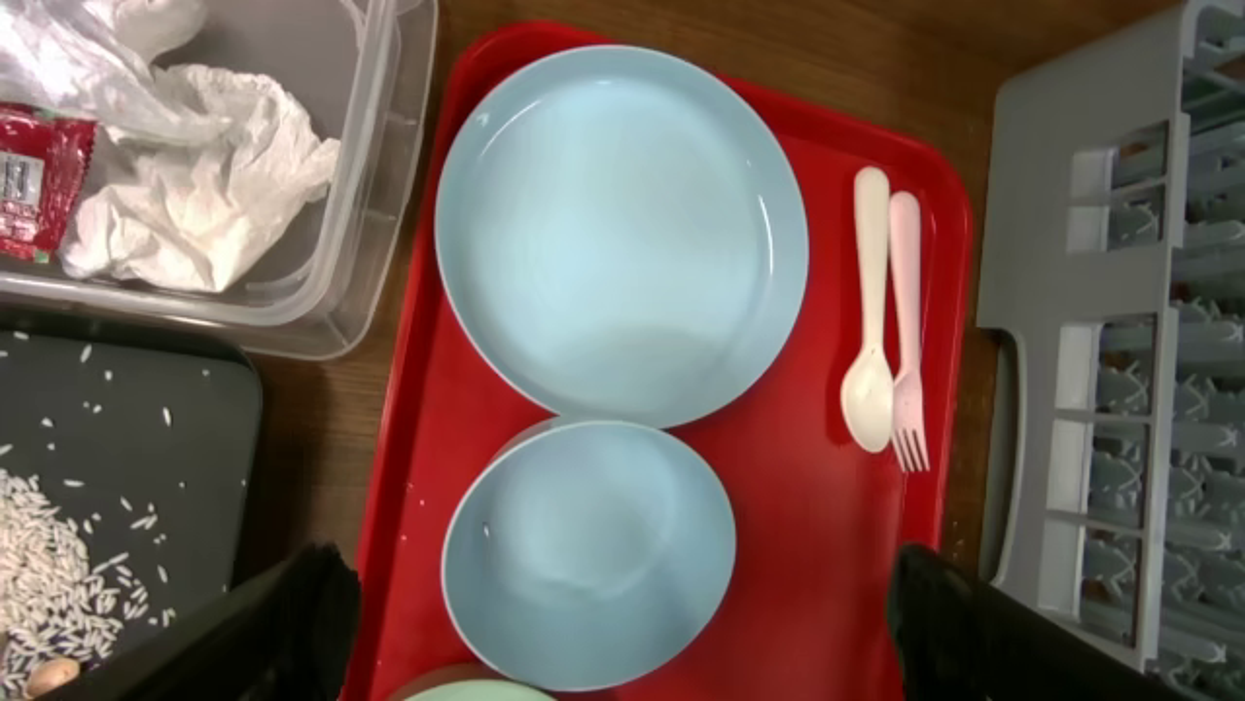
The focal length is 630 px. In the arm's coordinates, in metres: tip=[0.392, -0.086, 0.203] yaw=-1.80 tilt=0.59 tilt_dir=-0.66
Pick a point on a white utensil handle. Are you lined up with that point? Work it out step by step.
White utensil handle: pixel (870, 178)
Spot straight below the gripper: (499, 455)
Offset right in the image ≈ 0.201 m
Offset up in the image ≈ 0.152 m
Image right, in the arm's axes = (cos(yaw), sin(yaw)) = (cos(-1.80), sin(-1.80)) = (-0.227, -0.974)
Image up, in the arm's axes = (-sin(yaw), cos(yaw)) = (0.974, -0.227)
Move = offset right · image right + offset up · image up = 0.201 · (-0.227, -0.974) + 0.152 · (0.974, -0.227) = (0.102, -0.230) m
Target = tip + move = (0.392, -0.086) + (0.102, -0.230) = (0.494, -0.316) m
Length of the move = √(0.102² + (-0.230)²) = 0.252 m
Lined up (within 0.02 m)? 0.252 ≥ 0.02, so no
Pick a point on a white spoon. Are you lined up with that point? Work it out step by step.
White spoon: pixel (866, 398)
Spot straight below the gripper: (499, 455)
Offset right in the image ≈ 0.197 m
Offset up in the image ≈ 0.028 m
Image right, in the arm's axes = (cos(yaw), sin(yaw)) = (cos(-1.80), sin(-1.80)) = (-0.227, -0.974)
Image up, in the arm's axes = (-sin(yaw), cos(yaw)) = (0.974, -0.227)
Move = offset right · image right + offset up · image up = 0.197 · (-0.227, -0.974) + 0.028 · (0.974, -0.227) = (-0.017, -0.198) m
Target = tip + move = (0.392, -0.086) + (-0.017, -0.198) = (0.375, -0.284) m
Length of the move = √((-0.017)² + (-0.198)²) = 0.199 m
Lined up (within 0.02 m)? 0.199 ≥ 0.02, so no
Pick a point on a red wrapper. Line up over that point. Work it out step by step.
Red wrapper: pixel (45, 139)
Spot straight below the gripper: (499, 455)
Offset right in the image ≈ -0.168 m
Offset up in the image ≈ 0.118 m
Image right, in the arm's axes = (cos(yaw), sin(yaw)) = (cos(-1.80), sin(-1.80)) = (-0.227, -0.974)
Image up, in the arm's axes = (-sin(yaw), cos(yaw)) = (0.974, -0.227)
Move = offset right · image right + offset up · image up = -0.168 · (-0.227, -0.974) + 0.118 · (0.974, -0.227) = (0.153, 0.137) m
Target = tip + move = (0.392, -0.086) + (0.153, 0.137) = (0.545, 0.051) m
Length of the move = √(0.153² + 0.137²) = 0.205 m
Lined up before the move (within 0.02 m)? 0.205 ≥ 0.02, so no
